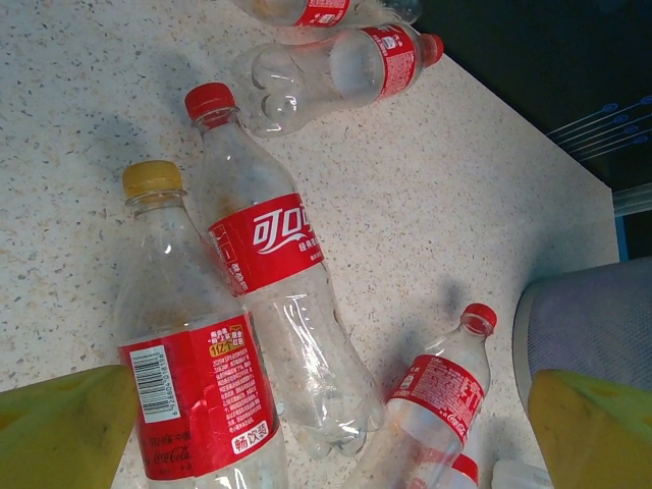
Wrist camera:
Would panning the wrist camera slightly right bring the red cap at (209,97) nearer the image centre? Answer: No
Would pulling the red cap at (209,97) to the left bring it closer to the centre of the photo? Answer: No
